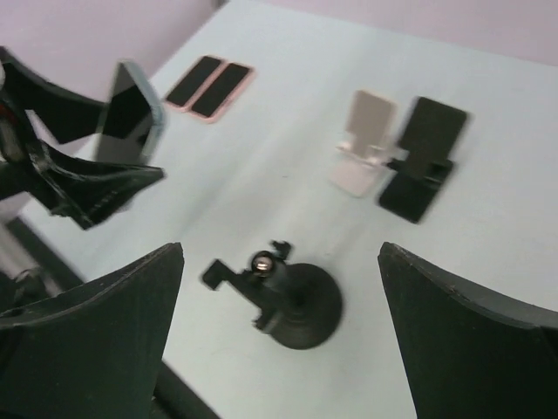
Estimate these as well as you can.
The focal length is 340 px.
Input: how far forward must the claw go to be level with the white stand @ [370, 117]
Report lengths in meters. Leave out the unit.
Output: 0.301
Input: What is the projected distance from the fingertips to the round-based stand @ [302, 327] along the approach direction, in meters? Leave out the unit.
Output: 0.076
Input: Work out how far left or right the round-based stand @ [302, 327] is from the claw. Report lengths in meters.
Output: 0.026 right
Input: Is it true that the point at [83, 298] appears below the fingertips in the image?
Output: yes
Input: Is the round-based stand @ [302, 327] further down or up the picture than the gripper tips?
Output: down
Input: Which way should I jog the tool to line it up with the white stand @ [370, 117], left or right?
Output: right
